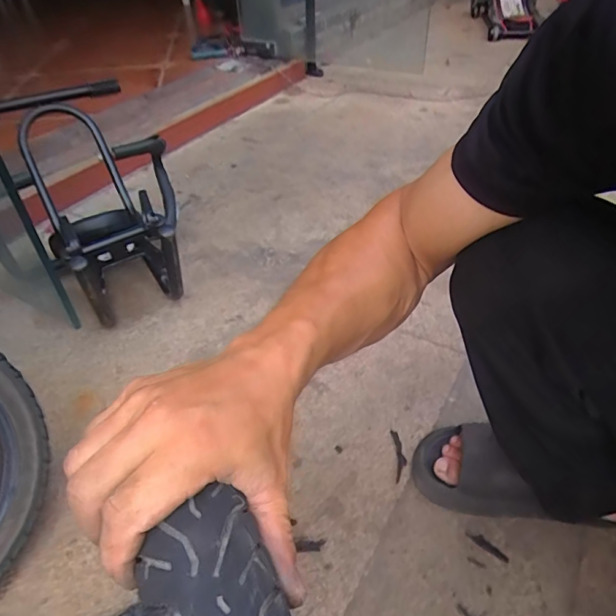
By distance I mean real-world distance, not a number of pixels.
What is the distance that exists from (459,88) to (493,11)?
849 millimetres

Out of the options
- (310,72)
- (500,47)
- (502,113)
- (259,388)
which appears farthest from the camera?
(500,47)

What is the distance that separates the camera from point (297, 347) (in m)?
0.28

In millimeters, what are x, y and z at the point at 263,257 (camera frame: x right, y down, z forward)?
(-91, -103, 971)

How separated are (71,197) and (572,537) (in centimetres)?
113.8

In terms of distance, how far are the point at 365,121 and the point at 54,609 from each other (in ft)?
4.75

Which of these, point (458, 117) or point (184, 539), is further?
point (458, 117)

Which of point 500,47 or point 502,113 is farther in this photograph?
point 500,47

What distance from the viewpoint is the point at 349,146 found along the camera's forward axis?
1.38m

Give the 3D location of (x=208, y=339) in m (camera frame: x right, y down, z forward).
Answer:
(-0.169, 0.054, 0.810)

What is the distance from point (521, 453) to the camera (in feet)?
1.61

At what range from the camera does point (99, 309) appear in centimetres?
75.1

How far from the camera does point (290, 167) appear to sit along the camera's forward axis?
1271 mm

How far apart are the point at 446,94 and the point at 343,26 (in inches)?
27.56

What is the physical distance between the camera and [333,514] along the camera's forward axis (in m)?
0.58

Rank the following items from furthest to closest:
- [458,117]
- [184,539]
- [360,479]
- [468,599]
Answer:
[458,117] > [360,479] > [468,599] > [184,539]

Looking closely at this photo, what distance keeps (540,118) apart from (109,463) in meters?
0.28

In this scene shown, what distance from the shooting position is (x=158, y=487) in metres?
0.21

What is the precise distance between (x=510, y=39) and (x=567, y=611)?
87.48 inches

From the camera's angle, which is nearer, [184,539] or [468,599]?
[184,539]

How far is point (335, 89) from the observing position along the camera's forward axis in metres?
1.78

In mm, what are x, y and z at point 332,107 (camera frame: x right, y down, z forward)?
(85, -686, 1624)

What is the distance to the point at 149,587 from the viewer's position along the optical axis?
0.662 ft
